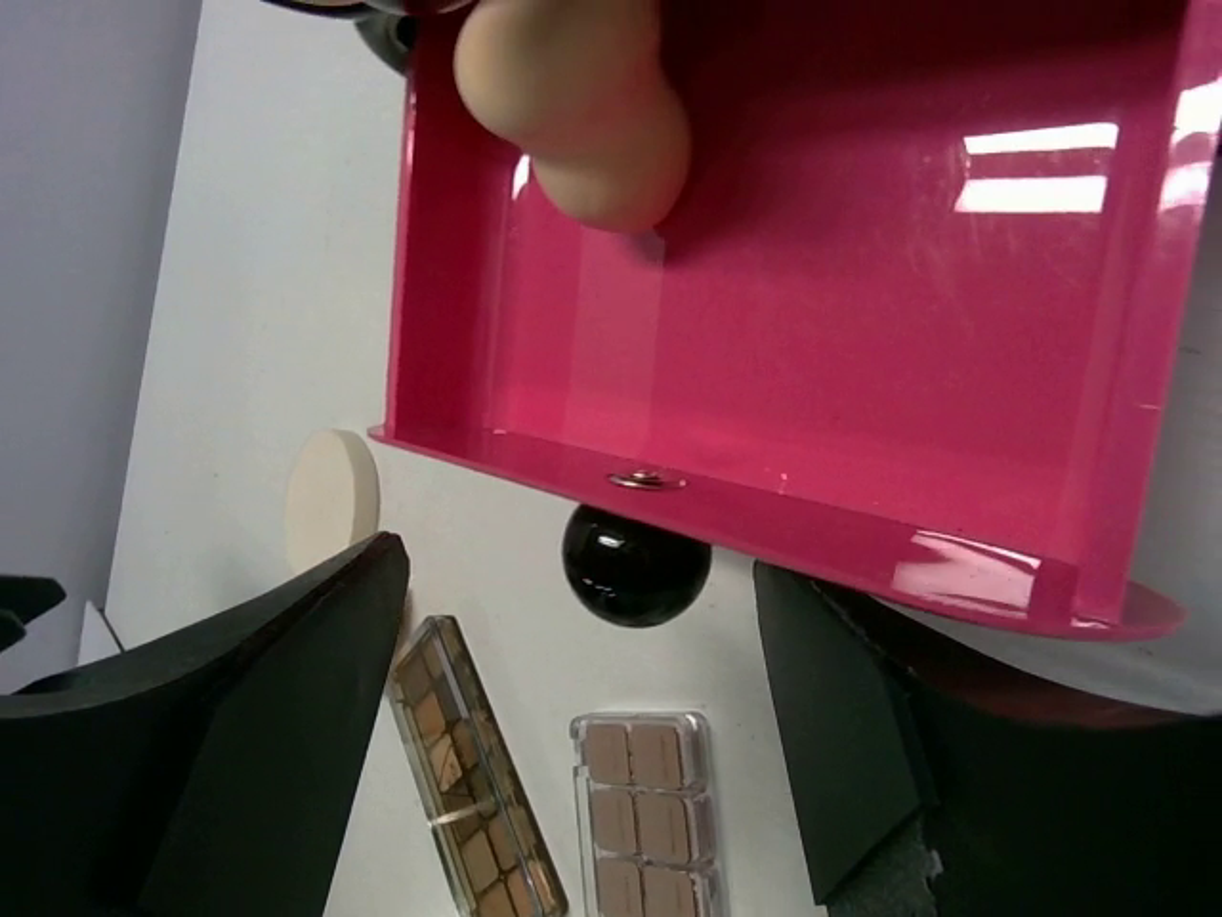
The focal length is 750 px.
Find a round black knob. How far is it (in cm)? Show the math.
Pixel: (638, 574)
Edges: (562, 552), (697, 595)
Apparent size = sqrt((697 - 562)^2 + (595 - 552)^2) = 142 px
Physical size ≈ 2.8 cm
Depth = focal length * physical size / apparent size = 750 * 2.8 / 142 = 14.8 cm
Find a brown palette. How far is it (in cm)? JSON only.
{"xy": [485, 831], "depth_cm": 29.5}
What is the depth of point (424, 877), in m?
0.330
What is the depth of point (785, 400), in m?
0.145
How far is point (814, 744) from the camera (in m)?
0.110
